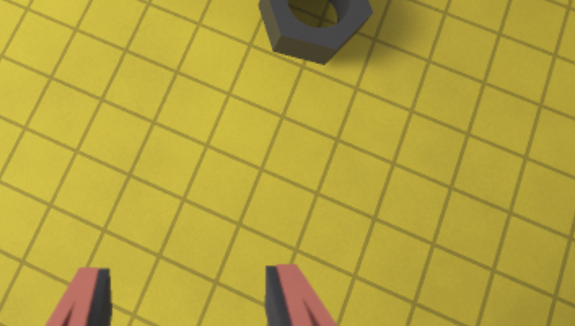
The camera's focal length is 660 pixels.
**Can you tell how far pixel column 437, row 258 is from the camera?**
18.5 cm

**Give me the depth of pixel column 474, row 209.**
18.9 cm

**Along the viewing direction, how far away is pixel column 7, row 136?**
17.0 cm

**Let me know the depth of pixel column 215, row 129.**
18.0 cm

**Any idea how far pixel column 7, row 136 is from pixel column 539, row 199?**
14.3 cm

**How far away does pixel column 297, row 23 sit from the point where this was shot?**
17.5 cm

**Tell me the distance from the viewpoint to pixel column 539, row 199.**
19.3 cm

